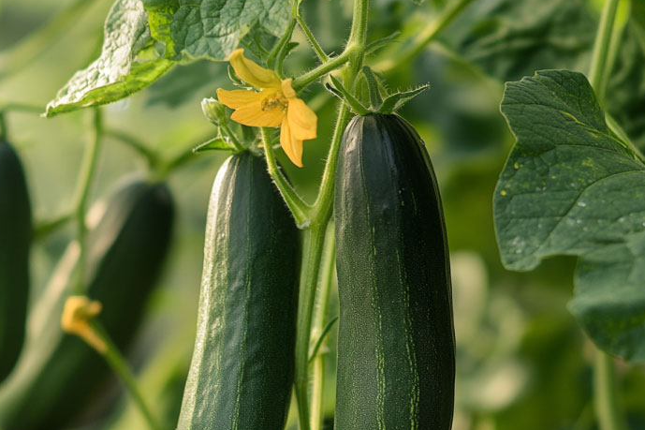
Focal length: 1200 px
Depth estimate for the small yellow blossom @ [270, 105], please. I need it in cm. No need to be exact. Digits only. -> 49
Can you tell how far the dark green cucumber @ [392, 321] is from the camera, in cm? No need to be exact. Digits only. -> 50
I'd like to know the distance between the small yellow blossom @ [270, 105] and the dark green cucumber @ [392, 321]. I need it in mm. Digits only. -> 103
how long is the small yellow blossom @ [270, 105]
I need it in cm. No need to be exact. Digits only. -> 5
